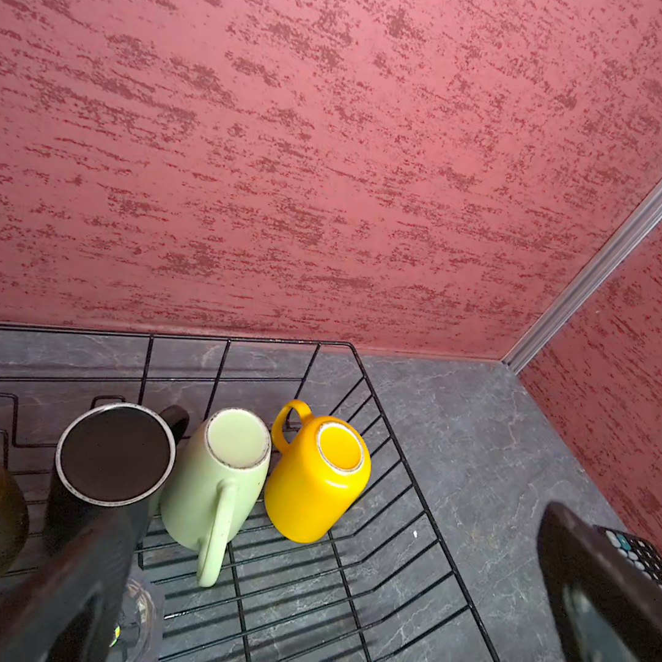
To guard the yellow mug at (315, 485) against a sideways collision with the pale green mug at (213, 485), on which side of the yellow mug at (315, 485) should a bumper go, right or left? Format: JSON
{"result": "left"}
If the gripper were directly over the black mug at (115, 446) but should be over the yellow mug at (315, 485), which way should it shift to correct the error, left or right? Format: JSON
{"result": "right"}
